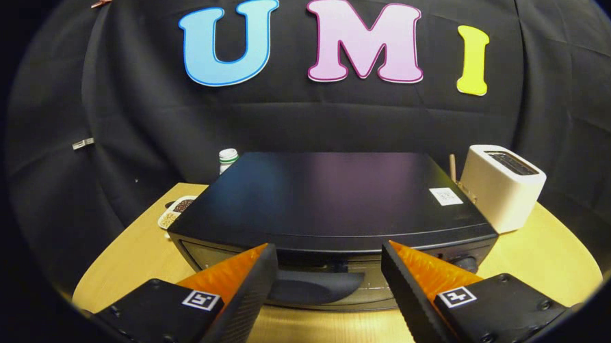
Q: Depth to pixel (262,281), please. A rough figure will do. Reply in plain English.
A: Close to 113 mm.
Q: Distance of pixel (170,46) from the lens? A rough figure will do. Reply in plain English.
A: 540 mm or so.
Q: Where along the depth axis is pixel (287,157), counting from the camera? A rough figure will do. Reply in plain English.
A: Somewhere near 362 mm.
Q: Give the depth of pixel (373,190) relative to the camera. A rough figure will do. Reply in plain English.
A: About 254 mm from the camera.
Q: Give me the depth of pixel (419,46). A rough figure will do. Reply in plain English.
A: Maybe 549 mm.
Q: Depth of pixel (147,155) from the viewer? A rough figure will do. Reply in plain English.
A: 660 mm.
